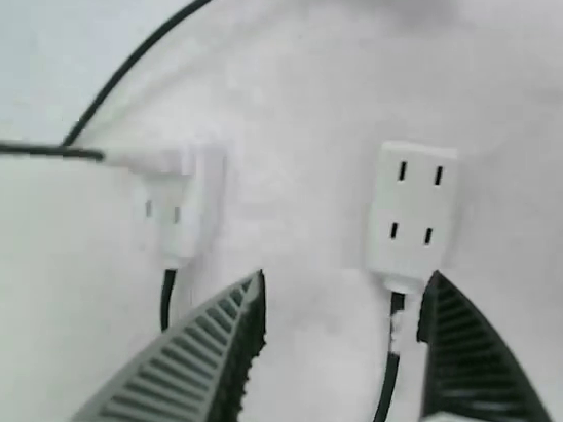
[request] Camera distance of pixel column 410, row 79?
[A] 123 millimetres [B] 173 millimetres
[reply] B
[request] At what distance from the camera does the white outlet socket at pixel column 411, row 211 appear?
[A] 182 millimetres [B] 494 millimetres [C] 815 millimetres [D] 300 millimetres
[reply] A
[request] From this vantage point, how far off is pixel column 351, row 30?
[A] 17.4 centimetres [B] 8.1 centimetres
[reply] A
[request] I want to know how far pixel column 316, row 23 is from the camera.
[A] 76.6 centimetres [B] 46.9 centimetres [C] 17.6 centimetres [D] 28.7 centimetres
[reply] C
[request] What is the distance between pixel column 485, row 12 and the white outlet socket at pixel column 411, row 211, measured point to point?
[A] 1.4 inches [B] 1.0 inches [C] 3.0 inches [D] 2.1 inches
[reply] C
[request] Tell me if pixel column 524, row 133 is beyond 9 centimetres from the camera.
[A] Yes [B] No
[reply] A
